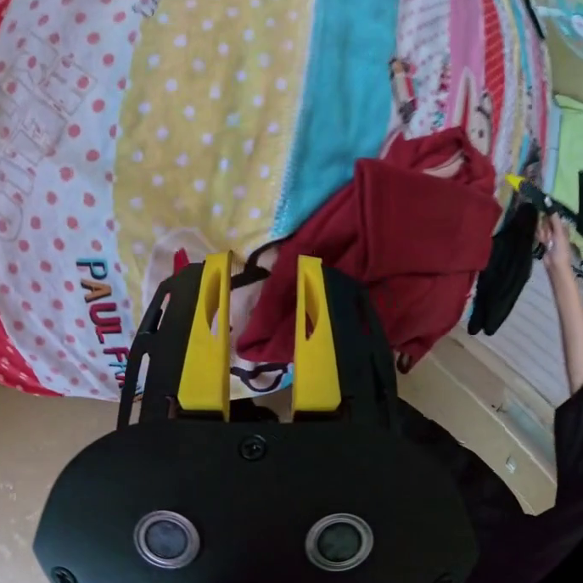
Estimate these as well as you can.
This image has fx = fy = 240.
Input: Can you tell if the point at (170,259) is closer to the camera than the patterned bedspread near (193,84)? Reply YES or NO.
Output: NO
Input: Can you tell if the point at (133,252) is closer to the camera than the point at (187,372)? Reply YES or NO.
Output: NO
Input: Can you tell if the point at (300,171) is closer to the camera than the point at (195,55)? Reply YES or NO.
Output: NO
